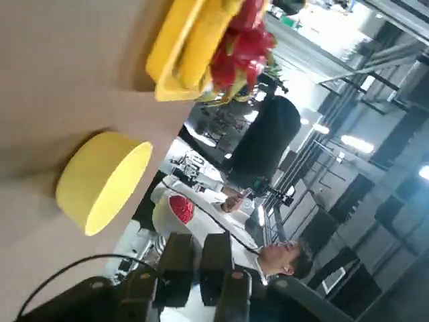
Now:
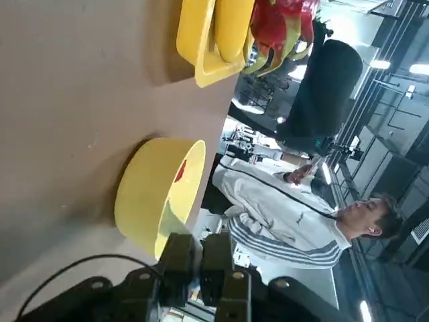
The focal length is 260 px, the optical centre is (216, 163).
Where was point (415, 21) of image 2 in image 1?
[351, 101]
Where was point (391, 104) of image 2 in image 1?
[325, 165]
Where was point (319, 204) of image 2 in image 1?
[246, 239]
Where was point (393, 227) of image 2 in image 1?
[304, 269]
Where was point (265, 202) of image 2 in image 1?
[197, 227]
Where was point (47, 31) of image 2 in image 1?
[56, 30]
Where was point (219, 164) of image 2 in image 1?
[161, 181]
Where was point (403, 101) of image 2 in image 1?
[334, 164]
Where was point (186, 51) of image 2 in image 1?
[152, 71]
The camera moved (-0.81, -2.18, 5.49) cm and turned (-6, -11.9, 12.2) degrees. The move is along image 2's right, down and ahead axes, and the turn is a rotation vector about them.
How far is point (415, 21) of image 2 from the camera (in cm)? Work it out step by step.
Same point in image 1: (351, 101)
Lens distortion: small
Without the rotation = (351, 101) rotated by (6, 11.9, -12.2) degrees = (413, 21)
Disparity in x = 413 − 415 = -2 px, too small to triangulate
Depth ≈ 508.2 cm
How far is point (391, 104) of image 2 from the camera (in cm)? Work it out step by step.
Same point in image 1: (325, 165)
Lens distortion: small
Without the rotation = (325, 165) rotated by (6, 11.9, -12.2) degrees = (391, 104)
Disparity in x = 391 − 391 = 0 px, too small to triangulate
Depth ≈ 555.2 cm
